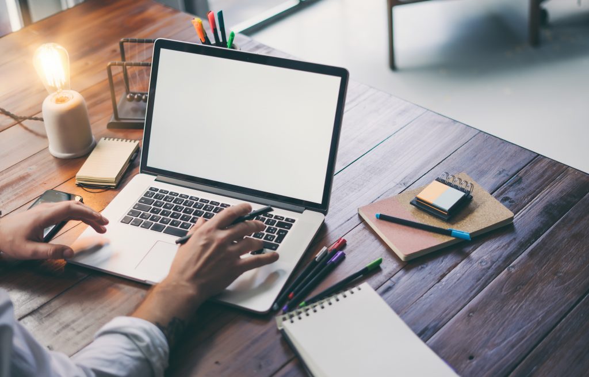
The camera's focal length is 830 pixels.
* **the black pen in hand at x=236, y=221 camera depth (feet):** 3.8
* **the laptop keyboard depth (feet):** 4.1
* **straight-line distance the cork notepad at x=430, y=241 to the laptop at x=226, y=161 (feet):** 1.1
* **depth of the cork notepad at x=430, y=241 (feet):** 3.9
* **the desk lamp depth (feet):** 4.4
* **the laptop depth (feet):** 4.1
